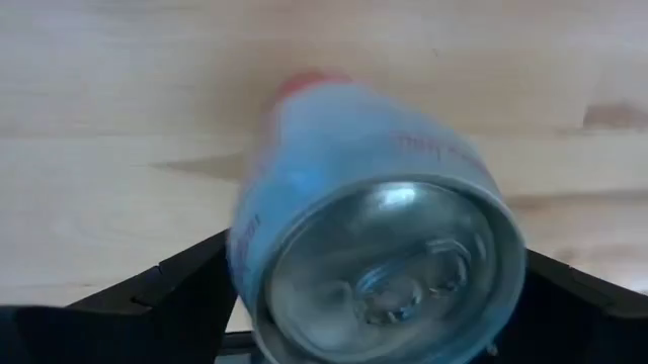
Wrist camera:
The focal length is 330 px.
[request] i need the depth for point column 29, row 115
[reply] Its depth is about 0.153 m.
[request] i need the depth for point column 585, row 106
[reply] Its depth is about 0.188 m.
[request] i need the depth for point column 561, row 286
[reply] Its depth is about 0.065 m.
[request] i need the depth for point column 212, row 19
[reply] Its depth is about 0.146 m.
[request] i need the depth for point column 225, row 192
[reply] Its depth is about 0.182 m.
[request] i need the depth for point column 531, row 138
[reply] Its depth is about 0.192 m.
[request] i need the depth for point column 610, row 132
[reply] About 0.198 m from the camera.
